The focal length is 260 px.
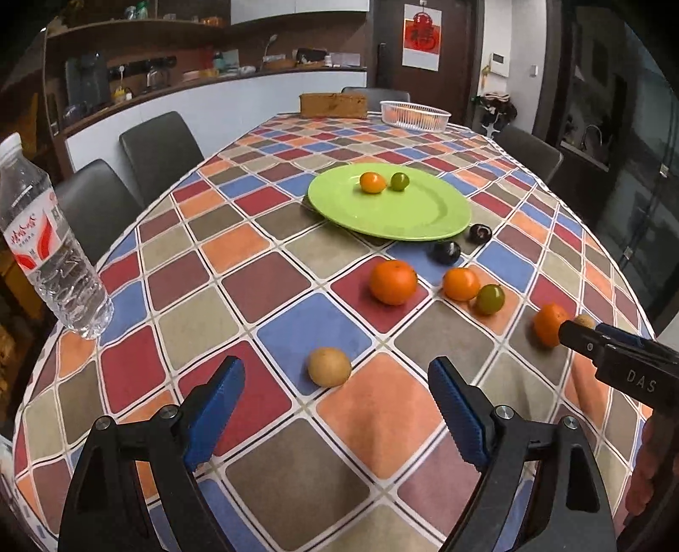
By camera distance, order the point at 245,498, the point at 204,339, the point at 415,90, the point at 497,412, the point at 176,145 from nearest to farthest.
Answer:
the point at 497,412 < the point at 245,498 < the point at 204,339 < the point at 176,145 < the point at 415,90

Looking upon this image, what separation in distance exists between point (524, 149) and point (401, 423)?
883 millimetres

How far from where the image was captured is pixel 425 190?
1.165 ft

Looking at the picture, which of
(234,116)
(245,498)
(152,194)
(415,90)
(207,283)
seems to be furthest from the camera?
(415,90)

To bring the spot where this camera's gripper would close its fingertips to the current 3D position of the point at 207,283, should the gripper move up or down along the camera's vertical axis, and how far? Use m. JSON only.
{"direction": "up", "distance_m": 0.040}

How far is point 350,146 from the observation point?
0.526m

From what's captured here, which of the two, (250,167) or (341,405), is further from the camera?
(250,167)

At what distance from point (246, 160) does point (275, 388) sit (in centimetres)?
47.9

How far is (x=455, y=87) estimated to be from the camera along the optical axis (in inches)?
64.49

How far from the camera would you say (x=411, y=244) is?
0.273 metres

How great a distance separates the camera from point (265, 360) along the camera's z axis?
0.179 m

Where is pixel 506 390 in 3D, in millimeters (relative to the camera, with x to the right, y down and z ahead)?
(129, 77, 156)

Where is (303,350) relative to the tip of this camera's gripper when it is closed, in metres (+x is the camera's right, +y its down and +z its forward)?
(-0.024, 0.010, 0.054)

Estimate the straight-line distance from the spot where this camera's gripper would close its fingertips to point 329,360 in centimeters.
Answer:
2.8

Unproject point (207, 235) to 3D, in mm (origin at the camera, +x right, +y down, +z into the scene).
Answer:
(-158, -65, 288)

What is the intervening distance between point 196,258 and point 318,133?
54.6 cm

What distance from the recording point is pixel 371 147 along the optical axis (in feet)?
1.731

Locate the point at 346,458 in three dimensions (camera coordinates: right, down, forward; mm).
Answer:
(6, 102, 132)

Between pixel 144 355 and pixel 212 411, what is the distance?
0.506 ft

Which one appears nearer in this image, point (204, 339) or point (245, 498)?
point (245, 498)

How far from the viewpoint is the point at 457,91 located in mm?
1657

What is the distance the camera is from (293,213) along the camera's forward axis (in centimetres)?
31.4

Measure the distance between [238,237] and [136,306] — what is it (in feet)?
0.457

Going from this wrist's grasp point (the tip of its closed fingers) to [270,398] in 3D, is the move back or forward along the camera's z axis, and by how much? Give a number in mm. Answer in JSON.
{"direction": "forward", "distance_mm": 28}

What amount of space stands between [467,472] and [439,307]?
138mm

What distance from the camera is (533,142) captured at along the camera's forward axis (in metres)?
0.548

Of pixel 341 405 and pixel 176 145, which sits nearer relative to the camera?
pixel 341 405
